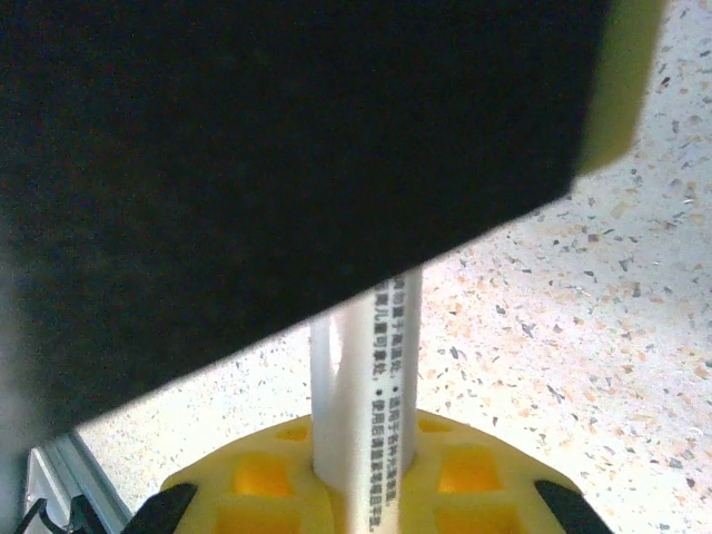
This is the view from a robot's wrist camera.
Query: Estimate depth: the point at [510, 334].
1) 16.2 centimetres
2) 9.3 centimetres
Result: 1
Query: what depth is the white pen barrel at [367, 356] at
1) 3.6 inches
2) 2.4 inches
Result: 2
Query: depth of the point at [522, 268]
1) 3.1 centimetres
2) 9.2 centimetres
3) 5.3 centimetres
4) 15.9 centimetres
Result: 4
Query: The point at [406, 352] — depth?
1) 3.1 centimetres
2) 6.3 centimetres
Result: 2
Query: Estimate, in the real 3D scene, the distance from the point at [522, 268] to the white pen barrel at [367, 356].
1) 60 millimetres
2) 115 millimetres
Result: 2
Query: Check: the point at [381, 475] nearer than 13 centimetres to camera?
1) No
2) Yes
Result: 2
